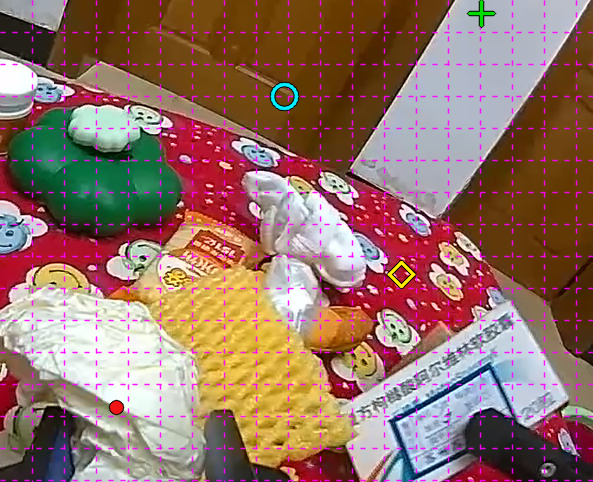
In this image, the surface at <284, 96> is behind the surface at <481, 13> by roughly 37.2 cm.
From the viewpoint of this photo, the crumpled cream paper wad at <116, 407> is 9.4 cm away.
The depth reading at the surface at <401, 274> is 38.7 cm.
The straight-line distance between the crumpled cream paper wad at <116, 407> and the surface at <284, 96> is 172.3 cm.
